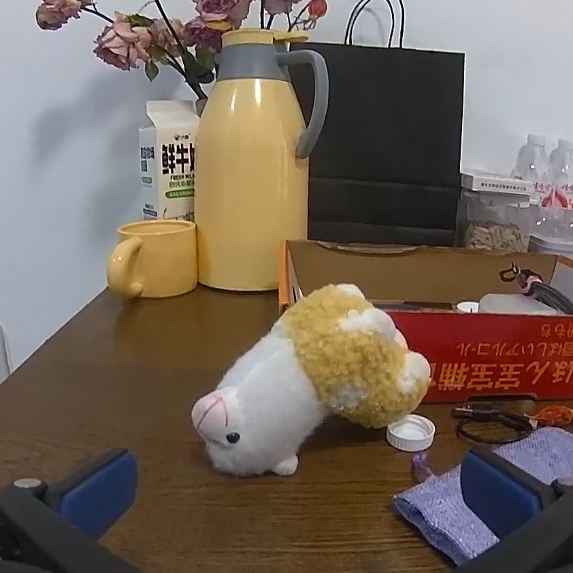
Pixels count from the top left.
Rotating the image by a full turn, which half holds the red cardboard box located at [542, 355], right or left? Right.
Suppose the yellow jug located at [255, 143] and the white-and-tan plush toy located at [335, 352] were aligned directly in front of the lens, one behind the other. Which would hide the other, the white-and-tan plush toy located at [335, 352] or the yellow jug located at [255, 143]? The white-and-tan plush toy.
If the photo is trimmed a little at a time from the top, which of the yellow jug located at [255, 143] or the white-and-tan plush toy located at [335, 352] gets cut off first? The yellow jug.
